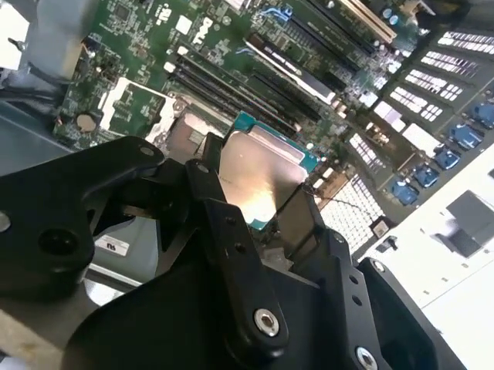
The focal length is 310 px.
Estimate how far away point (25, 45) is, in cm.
23.0
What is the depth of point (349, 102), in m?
0.34
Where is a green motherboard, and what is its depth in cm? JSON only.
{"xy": [287, 62], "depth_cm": 24.7}
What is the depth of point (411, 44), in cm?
30.4
